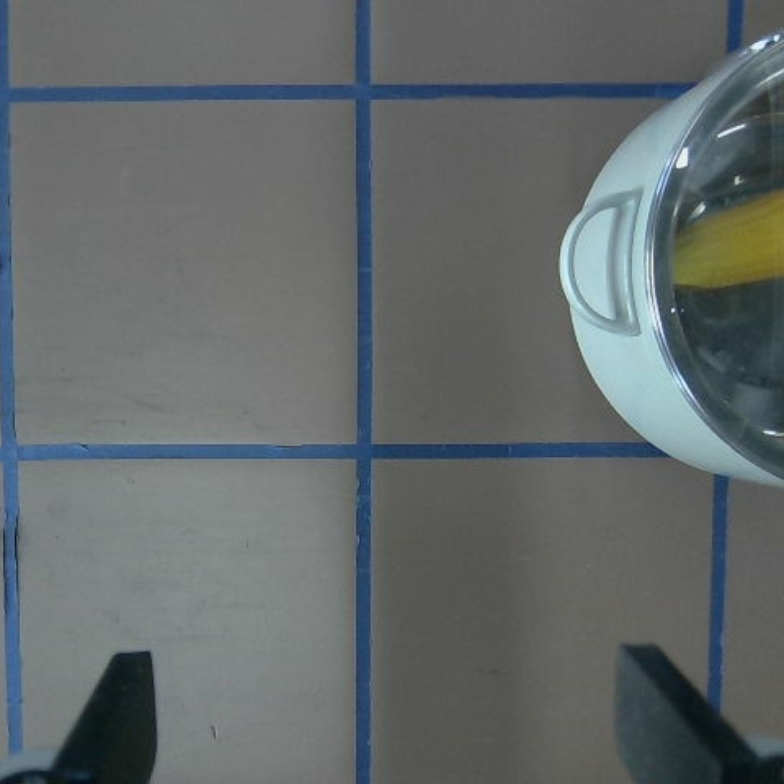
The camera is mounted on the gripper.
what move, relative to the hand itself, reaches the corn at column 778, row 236 Right: 24.0 centimetres, then up: 11.7 centimetres, then forward: 26.7 centimetres
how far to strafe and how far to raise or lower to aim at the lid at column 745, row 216 Right: 22.6 centimetres, then up: 12.9 centimetres
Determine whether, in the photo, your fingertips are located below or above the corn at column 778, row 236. Below
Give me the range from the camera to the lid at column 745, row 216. 42.3 centimetres
